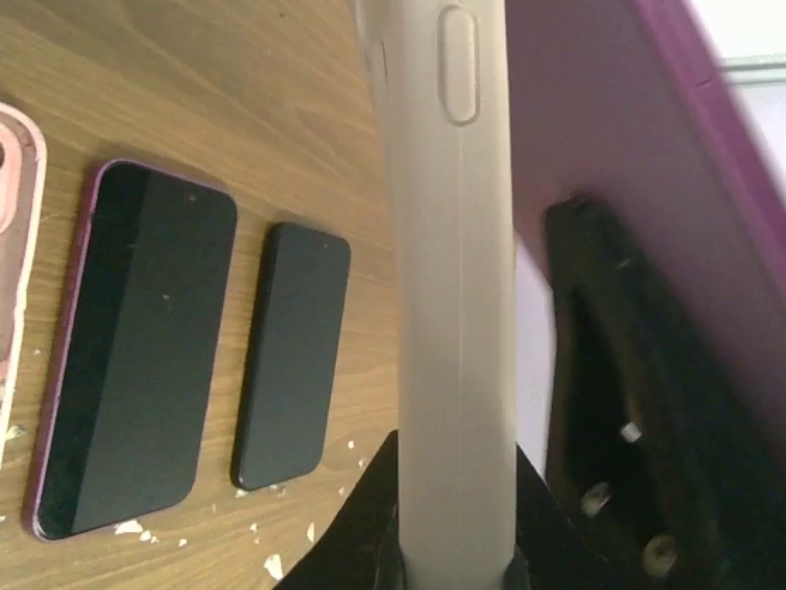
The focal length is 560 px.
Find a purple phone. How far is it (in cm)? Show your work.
Location: (117, 448)
Edges: (103, 525), (167, 172)
Size in the image = sqrt((167 - 103)**2 + (525 - 172)**2) = 359 px
Real size ~ 14.5 cm
Depth = focal length * real size / size in the image = 560 * 14.5 / 359 = 22.6 cm
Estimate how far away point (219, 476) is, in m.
0.28
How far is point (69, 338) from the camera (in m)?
0.20
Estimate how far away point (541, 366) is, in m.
0.75
